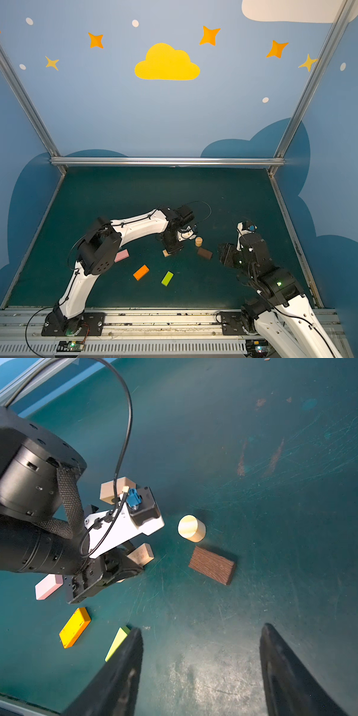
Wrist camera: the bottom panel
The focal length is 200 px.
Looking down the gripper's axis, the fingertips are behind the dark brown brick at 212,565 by 15 centimeters.
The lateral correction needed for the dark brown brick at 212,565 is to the right.
